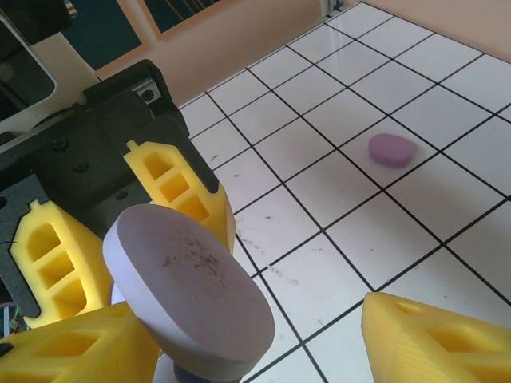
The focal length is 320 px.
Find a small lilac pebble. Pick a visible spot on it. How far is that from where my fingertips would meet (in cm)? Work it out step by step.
Where the fingertips would meet: pixel (262, 311), depth ≈ 9.3 cm
Small lilac pebble: pixel (391, 151), depth ≈ 42.9 cm
Forward = object depth − fingertip depth = 42.9 − 9.3 = 33.6 cm
Right of the fingertips ≈ 18.4 cm
Down from the fingertips ≈ -9.4 cm
Total distance = √(forward² + right² + down²) = √(33.6² + 18.4² + (-9.4)²) = 39.4 cm
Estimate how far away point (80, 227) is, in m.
0.12
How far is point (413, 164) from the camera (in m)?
0.43
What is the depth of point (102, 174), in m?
0.15
